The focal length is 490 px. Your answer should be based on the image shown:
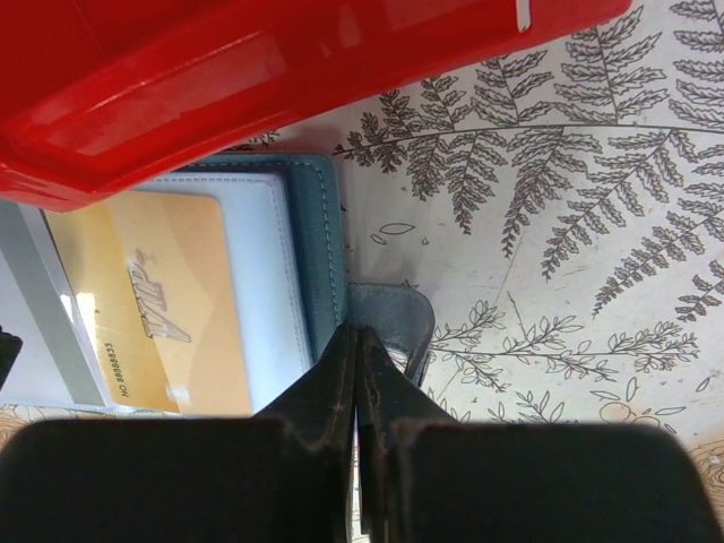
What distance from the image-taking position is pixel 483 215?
0.127 metres

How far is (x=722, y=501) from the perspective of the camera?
0.538 ft

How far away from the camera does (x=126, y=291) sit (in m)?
0.148

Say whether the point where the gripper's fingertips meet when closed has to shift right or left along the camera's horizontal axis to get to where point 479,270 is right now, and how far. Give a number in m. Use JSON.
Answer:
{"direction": "right", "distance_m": 0.034}

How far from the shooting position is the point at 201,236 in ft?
0.431

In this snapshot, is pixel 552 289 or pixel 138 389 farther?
pixel 138 389

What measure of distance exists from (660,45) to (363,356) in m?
0.092

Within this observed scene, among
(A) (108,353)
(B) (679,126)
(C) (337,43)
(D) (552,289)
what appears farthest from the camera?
(A) (108,353)

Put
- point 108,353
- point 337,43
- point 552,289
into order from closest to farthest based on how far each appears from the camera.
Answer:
point 337,43 < point 552,289 < point 108,353

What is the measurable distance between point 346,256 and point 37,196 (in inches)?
2.92

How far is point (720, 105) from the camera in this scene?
0.343 ft

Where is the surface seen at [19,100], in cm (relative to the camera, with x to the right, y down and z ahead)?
(-6.5, -3.3, 9.2)

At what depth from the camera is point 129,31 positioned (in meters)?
0.116

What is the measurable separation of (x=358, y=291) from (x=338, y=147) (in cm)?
4.2

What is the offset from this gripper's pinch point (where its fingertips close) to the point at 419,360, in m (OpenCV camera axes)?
(0.019, 0.007, 0.001)

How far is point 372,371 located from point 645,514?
0.075 meters

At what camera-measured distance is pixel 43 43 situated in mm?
101

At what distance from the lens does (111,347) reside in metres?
0.162

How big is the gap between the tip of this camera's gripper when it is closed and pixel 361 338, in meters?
0.020

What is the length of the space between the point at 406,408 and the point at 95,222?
0.105 m

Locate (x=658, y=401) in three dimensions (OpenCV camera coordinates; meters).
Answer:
(0.090, 0.039, 0.147)

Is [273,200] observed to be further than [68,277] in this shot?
No

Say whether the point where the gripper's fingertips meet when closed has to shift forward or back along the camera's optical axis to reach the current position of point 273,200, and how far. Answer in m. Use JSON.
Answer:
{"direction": "back", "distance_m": 0.028}

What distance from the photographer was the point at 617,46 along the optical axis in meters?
0.103

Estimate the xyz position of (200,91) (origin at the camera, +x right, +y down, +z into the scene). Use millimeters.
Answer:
(-27, -30, 82)

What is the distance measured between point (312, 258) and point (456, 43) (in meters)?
0.070

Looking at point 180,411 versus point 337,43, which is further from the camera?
point 180,411
